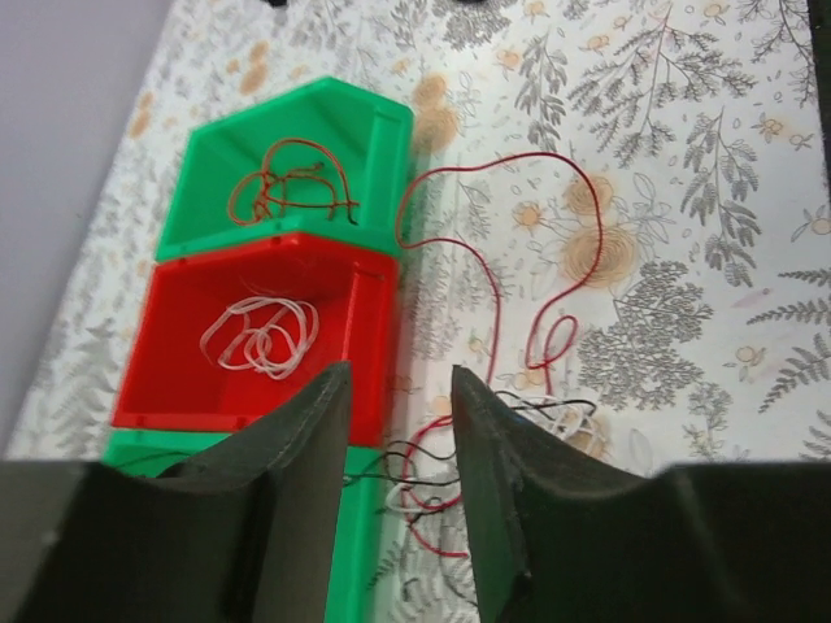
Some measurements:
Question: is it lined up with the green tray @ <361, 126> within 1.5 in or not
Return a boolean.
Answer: False

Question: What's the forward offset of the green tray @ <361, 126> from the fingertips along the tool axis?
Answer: Something like 10.5 in.

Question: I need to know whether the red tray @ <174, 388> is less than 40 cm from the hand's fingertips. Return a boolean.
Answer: True

